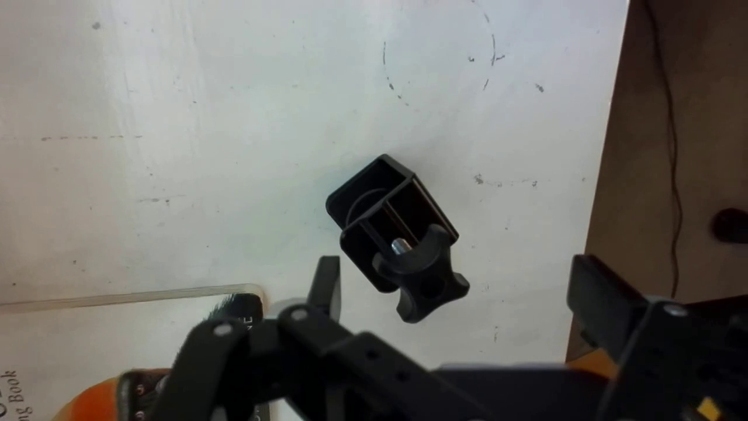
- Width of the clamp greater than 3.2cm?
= yes
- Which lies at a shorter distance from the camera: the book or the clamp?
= clamp
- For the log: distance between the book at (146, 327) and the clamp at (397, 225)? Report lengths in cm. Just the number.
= 17.9
